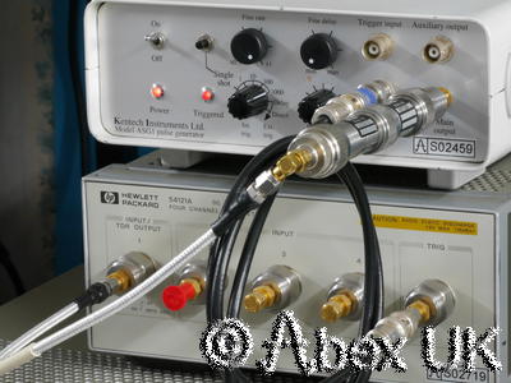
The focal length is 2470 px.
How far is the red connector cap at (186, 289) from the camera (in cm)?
116.3
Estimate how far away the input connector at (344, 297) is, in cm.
113.6
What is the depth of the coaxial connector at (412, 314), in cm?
110.5
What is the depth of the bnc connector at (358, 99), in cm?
111.8
